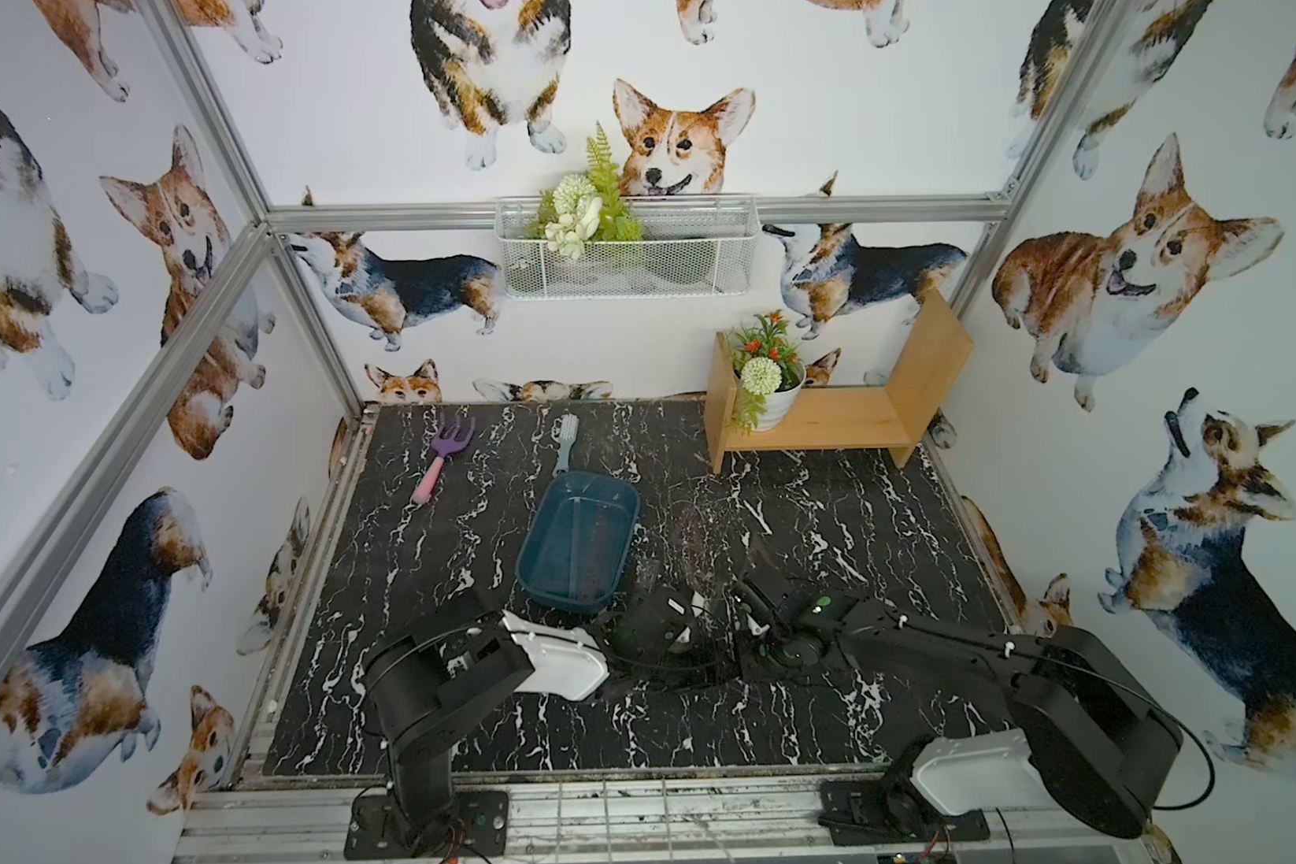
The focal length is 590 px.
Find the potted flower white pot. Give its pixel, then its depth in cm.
(768, 366), 96.1 cm
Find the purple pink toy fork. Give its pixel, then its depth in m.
(446, 444), 1.175 m
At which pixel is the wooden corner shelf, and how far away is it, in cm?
(934, 350), 95.8 cm
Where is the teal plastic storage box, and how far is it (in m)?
(579, 535), 1.029 m
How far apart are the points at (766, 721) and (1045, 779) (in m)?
0.41
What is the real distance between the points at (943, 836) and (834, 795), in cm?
13.3
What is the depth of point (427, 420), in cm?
121.6
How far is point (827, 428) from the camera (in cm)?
109.8
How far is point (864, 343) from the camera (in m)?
1.18
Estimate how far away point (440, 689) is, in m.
0.47
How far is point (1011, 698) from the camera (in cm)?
45.0
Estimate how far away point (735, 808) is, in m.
0.77
